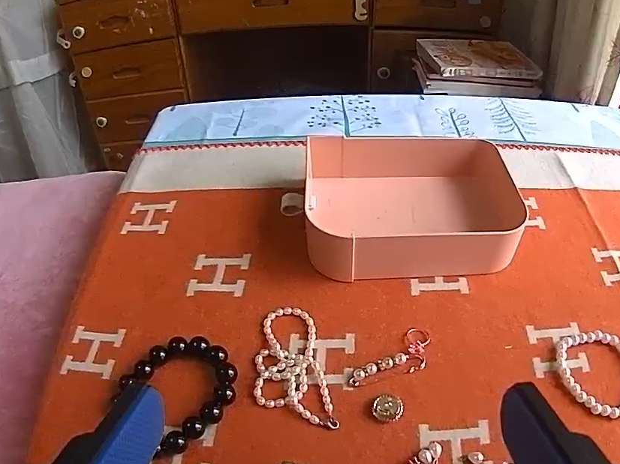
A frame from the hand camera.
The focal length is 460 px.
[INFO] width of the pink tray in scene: 0.191 m
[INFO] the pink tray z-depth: 0.414 m
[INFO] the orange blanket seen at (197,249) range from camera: 0.381 m
